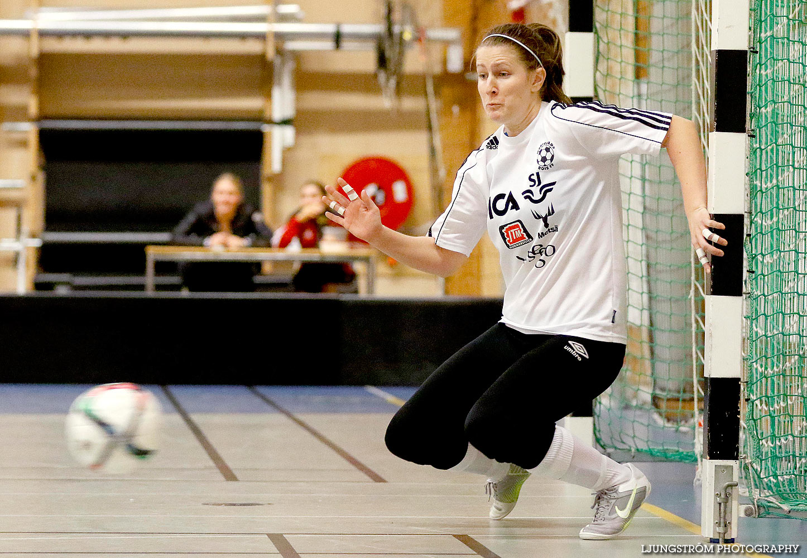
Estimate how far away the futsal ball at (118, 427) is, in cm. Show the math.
Endpoints: (65, 427), (159, 427)
Actual span ≈ 29.4 cm
Span in pixels = 159 − 65 = 94 px
Focal length ≈ 1980 px
Depth = focal length × actual span ÷ span in pixels = 1980 × 29.4 ÷ 94 = 619.3 cm
